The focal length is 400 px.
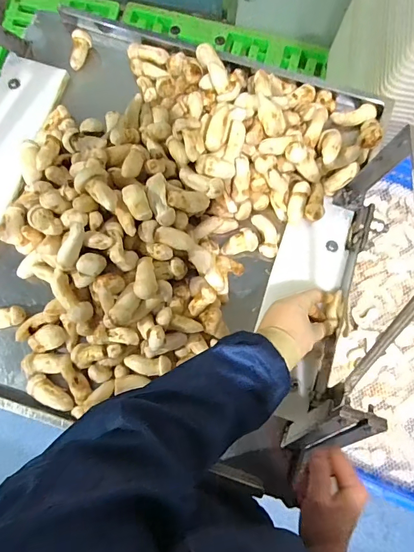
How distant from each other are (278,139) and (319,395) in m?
0.337

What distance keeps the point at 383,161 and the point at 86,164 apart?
37.3 cm

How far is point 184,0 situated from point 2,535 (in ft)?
5.788

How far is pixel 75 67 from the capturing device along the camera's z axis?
2.048 feet

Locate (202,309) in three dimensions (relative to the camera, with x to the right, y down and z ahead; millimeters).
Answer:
(-6, 44, 526)

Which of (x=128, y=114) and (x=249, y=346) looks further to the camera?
(x=128, y=114)

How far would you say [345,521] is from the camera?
0.383 metres

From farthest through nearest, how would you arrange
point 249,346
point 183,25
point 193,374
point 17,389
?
1. point 183,25
2. point 17,389
3. point 249,346
4. point 193,374

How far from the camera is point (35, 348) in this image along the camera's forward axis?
542mm

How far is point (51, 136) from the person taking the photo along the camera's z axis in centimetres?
57.4

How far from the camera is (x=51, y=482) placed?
239 mm

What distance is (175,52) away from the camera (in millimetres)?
634

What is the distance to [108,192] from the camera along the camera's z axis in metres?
0.494

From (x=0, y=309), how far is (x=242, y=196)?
366mm

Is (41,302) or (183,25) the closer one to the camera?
(41,302)

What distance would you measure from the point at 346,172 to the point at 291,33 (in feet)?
3.818

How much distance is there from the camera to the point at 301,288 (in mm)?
564

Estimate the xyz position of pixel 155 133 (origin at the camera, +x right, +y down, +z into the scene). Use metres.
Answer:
(-0.074, -0.204, 0.573)

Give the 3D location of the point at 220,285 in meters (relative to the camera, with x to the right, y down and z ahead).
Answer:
(0.018, 0.013, 0.542)

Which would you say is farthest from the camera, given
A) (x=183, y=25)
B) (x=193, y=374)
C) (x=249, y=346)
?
(x=183, y=25)

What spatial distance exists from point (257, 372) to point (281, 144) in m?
0.306

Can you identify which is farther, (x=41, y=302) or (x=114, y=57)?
(x=114, y=57)

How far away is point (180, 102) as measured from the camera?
0.599 meters
